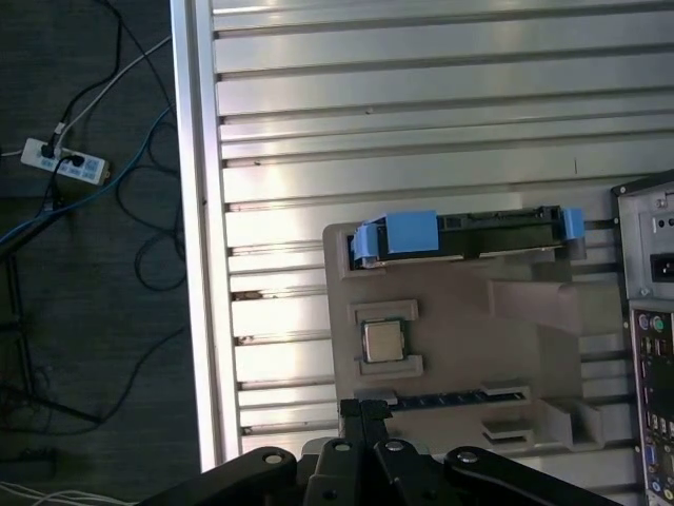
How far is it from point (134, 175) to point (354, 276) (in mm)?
1076

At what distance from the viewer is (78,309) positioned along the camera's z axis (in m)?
1.202

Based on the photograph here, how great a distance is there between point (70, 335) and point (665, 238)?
137.3 centimetres

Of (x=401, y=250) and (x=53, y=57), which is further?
(x=53, y=57)

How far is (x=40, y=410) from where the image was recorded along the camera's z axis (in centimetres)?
119.4

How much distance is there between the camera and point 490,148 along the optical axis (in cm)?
38.1

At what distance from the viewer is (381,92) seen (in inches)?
14.98

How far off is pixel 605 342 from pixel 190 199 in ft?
1.304

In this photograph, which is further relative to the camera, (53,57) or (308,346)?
(53,57)

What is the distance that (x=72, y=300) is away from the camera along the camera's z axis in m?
1.202

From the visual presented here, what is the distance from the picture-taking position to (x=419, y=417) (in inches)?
14.27

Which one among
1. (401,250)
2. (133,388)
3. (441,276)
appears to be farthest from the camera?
(133,388)

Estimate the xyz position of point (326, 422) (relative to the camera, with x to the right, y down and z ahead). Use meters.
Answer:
(-0.007, 0.145, 0.372)

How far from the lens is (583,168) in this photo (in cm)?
37.9

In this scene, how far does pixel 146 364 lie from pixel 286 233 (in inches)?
40.21

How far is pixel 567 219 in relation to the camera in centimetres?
21.3

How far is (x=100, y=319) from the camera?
3.946 ft

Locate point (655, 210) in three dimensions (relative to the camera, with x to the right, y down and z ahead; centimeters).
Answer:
(26.9, -4.1, 34.6)

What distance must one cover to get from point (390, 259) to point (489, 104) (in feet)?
0.804

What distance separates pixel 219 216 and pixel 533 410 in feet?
1.072

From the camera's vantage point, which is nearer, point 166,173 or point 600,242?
point 600,242

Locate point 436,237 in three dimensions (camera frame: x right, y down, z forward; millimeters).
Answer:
(52, -11, 215)

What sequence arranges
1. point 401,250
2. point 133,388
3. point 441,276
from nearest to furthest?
1. point 401,250
2. point 441,276
3. point 133,388
